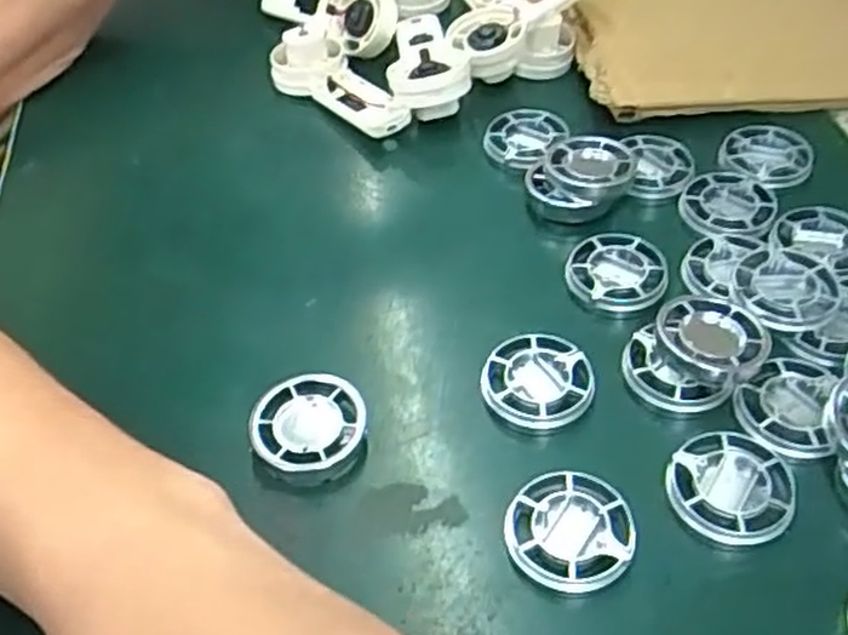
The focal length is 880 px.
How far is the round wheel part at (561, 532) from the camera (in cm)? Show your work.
Opposite edges: (503, 532), (636, 532)
True size: about 4.2 cm
Apparent size = 636 - 503 = 133 px
Depth = focal length * true size / apparent size = 880 * 4.2 / 133 = 27.8 cm
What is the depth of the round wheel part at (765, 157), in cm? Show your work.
Opposite edges: (724, 137), (811, 173)
True size: about 4.2 cm
Apparent size = sqrt((811 - 724)^2 + (173 - 137)^2) = 94 px
Depth = focal length * true size / apparent size = 880 * 4.2 / 94 = 39.3 cm
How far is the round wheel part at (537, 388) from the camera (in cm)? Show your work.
Opposite edges: (479, 382), (595, 382)
True size: about 4.2 cm
Apparent size = 595 - 479 = 116 px
Depth = focal length * true size / apparent size = 880 * 4.2 / 116 = 31.9 cm
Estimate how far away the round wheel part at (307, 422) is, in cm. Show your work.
Opposite edges: (247, 425), (367, 425)
True size: about 4.2 cm
Apparent size = 367 - 247 = 120 px
Depth = focal length * true size / apparent size = 880 * 4.2 / 120 = 30.8 cm
